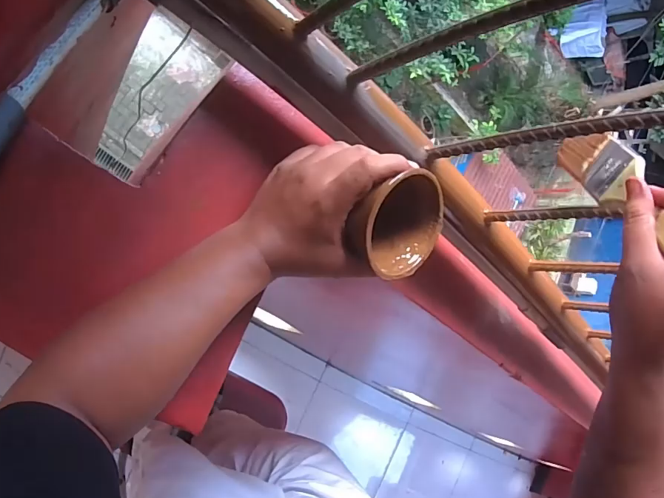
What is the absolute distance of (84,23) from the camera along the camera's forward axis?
27.7 centimetres

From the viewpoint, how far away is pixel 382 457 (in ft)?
7.062

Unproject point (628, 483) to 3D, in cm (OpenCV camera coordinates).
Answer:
(19.7, 15.9, 23.1)

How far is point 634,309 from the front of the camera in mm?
225

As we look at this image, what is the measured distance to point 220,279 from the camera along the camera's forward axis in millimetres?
337

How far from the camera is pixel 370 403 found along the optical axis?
203.6 centimetres

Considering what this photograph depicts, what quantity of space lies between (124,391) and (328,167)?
0.703 ft

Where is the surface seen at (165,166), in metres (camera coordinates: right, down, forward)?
(-0.142, -0.071, 0.364)

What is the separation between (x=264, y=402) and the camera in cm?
129.7

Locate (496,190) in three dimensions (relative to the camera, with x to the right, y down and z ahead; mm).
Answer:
(2528, -938, 6723)

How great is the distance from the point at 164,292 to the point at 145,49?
17.879 ft

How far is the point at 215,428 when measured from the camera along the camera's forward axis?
1.013 m

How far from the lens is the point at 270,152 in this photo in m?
0.419

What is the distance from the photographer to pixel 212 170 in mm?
390
